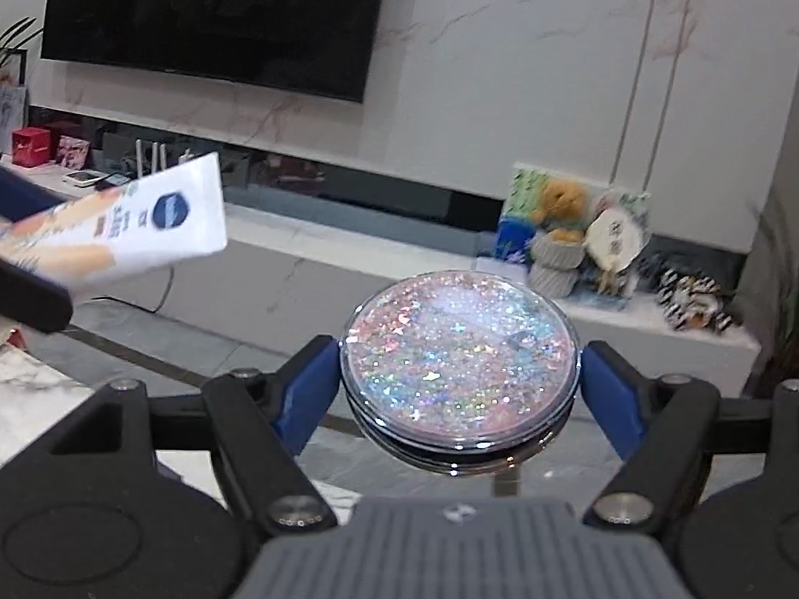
<question>If this photo were rotated 180 degrees, would the tube end up to the right or left of the round glittery compact?</question>
<answer>right</answer>
<question>Pushing the tube from its left side in the image, would it travel toward the middle or the edge of the photo?</question>
<answer>the middle</answer>
<question>Which of the round glittery compact or the tube survives longer if the picture is cropped downward from its top?</question>
<answer>the round glittery compact</answer>
